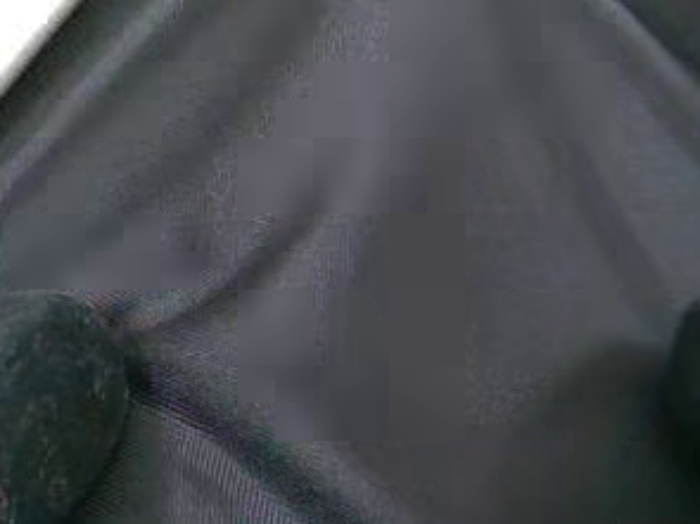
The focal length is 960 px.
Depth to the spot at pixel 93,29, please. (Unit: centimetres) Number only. 11.7
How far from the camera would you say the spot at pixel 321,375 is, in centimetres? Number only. 10.2
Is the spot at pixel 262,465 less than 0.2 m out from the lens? yep
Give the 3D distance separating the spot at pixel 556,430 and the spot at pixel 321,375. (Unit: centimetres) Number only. 2.5
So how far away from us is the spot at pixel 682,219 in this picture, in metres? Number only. 0.114
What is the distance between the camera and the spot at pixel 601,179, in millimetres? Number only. 117
